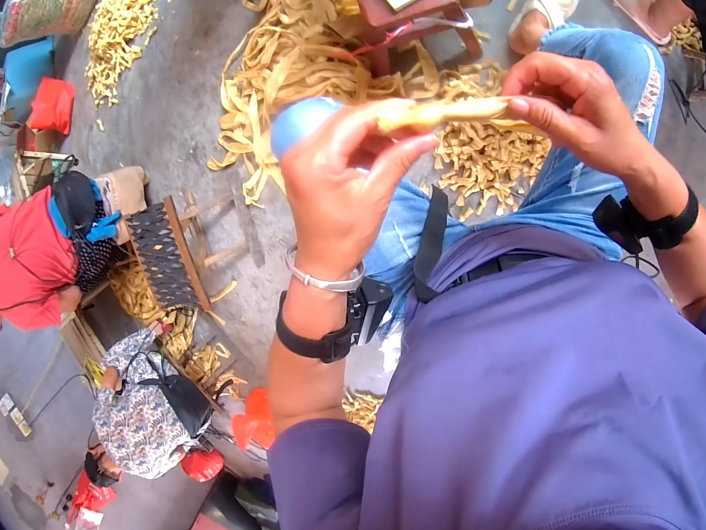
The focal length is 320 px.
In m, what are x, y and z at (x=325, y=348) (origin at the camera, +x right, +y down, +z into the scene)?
(-0.024, 0.070, 0.261)

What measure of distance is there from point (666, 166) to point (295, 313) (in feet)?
1.025

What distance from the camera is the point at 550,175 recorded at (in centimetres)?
36.1

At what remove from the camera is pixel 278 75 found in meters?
0.681

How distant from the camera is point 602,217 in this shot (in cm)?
22.5

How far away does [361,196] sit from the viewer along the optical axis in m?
0.183

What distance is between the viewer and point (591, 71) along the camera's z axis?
12.8 centimetres

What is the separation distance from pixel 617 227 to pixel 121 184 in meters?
1.325

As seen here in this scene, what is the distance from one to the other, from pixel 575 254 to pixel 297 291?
0.988 ft

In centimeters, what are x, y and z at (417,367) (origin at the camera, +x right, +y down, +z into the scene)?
(4.2, 7.0, 20.6)

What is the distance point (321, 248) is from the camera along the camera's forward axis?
197mm

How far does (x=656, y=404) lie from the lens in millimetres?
108

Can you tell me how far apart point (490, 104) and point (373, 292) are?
0.188 meters

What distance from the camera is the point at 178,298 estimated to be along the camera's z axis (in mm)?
864

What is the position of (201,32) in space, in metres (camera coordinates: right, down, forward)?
(-0.569, -0.782, 0.791)

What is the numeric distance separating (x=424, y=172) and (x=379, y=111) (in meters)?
0.639

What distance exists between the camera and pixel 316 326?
0.797ft
